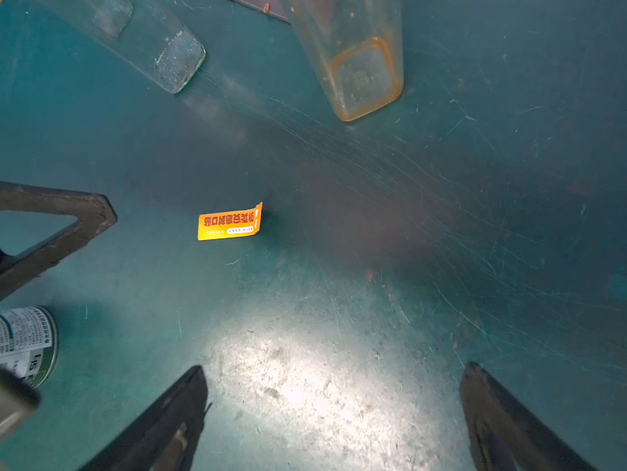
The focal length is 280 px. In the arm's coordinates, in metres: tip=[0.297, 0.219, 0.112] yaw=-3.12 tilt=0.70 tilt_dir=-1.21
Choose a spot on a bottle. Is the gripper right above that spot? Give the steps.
Bottle: pixel (356, 57)
Spot straight below the gripper: (369, 335)
Error right in the picture ≈ 0.004 m
Error up in the picture ≈ 0.156 m
Picture right, in the arm's axes = (cos(yaw), sin(yaw)) = (cos(-3.12), sin(-3.12)) = (-1.000, -0.022)
Picture up, in the arm's axes = (-sin(yaw), cos(yaw)) = (0.022, -1.000)
Move = error right · picture right + error up · picture up = 0.004 · (-1.000, -0.022) + 0.156 · (0.022, -1.000) = (-0.001, -0.156) m
Goal = tip + move = (0.297, 0.219) + (-0.001, -0.156) = (0.296, 0.063) m
Distance to move = √((-0.001)² + (-0.156)²) = 0.156 m
Lined up (within 0.02 m)? 0.156 ≥ 0.02, so no
